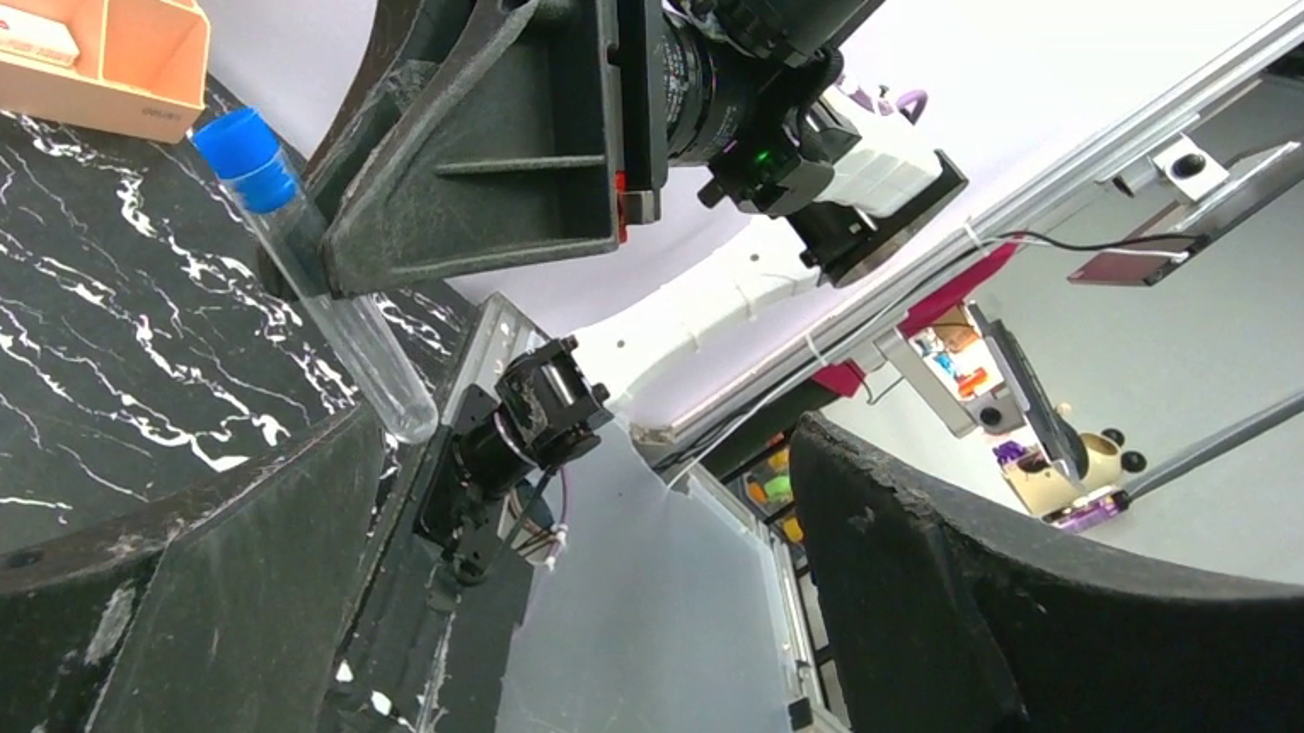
The width of the blue cap at (234, 140) is 12 mm.
